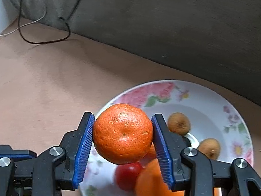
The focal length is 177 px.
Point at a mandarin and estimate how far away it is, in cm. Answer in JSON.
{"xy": [122, 134], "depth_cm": 9.9}
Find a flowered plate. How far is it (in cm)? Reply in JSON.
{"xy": [238, 122], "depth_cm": 14.9}
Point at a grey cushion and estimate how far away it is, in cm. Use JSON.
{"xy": [206, 7], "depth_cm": 14.9}
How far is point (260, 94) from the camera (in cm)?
17.0
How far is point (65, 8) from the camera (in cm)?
30.7
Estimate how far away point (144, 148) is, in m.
0.100
